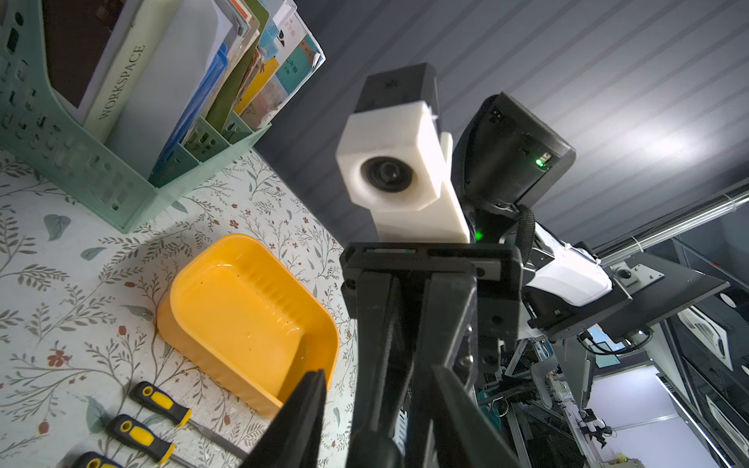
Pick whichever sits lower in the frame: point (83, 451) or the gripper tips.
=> Point (83, 451)
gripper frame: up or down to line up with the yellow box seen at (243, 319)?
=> Down
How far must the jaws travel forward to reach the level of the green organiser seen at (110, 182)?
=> 21.0 cm
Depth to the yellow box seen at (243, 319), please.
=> 38.1 cm
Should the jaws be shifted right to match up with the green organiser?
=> Nope
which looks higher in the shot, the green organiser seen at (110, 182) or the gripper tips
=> The green organiser seen at (110, 182)
